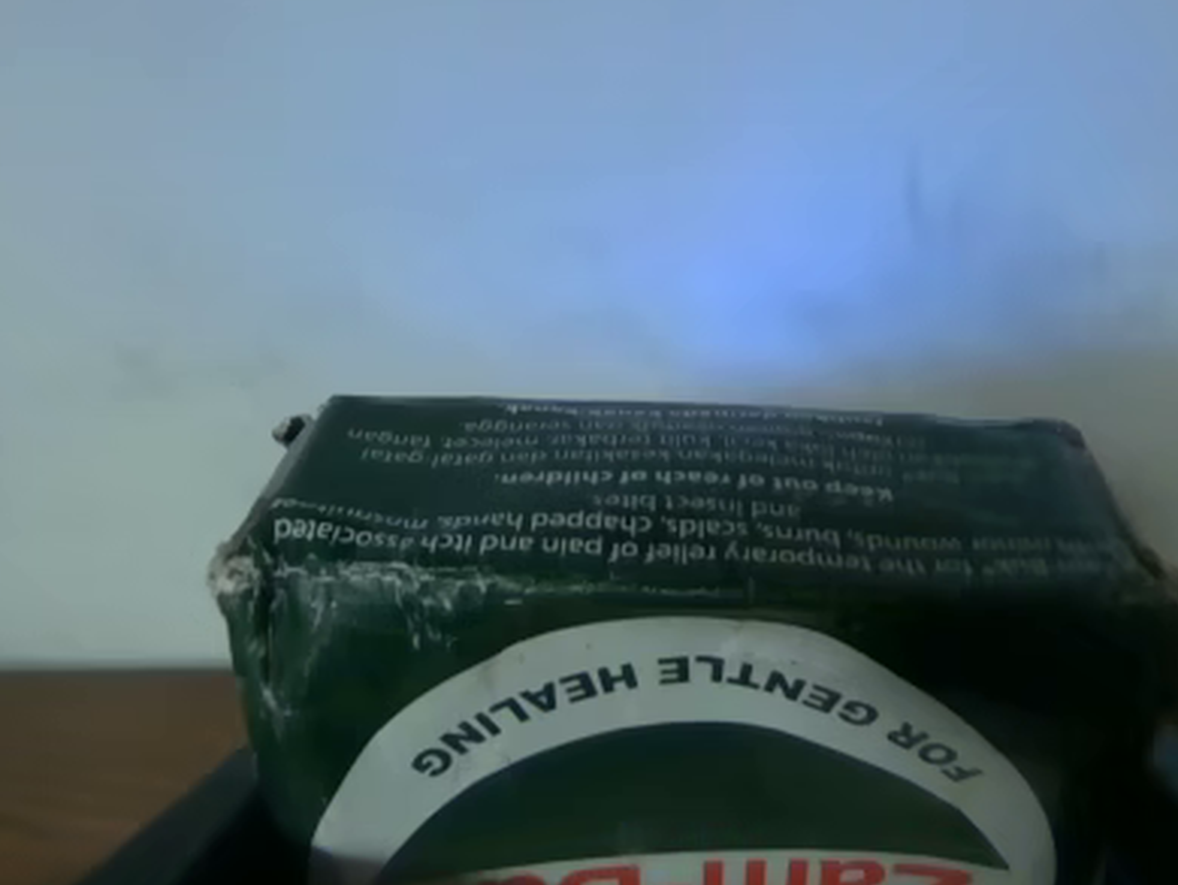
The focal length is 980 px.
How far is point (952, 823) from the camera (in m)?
0.07
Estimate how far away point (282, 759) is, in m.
0.07
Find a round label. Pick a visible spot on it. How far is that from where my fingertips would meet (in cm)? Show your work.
Where the fingertips would meet: at (659, 754), depth ≈ 9.5 cm
Round label: at (675, 774), depth ≈ 6.7 cm
Ahead = object depth - fingertip depth = 6.7 - 9.5 = -2.8 cm
Right of the fingertips ≈ 0.1 cm
Down from the fingertips ≈ -0.9 cm
Distance = √(ahead² + right² + down²) = √((-2.8)² + 0.1² + (-0.9)²) = 2.9 cm
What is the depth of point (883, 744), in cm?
6.6
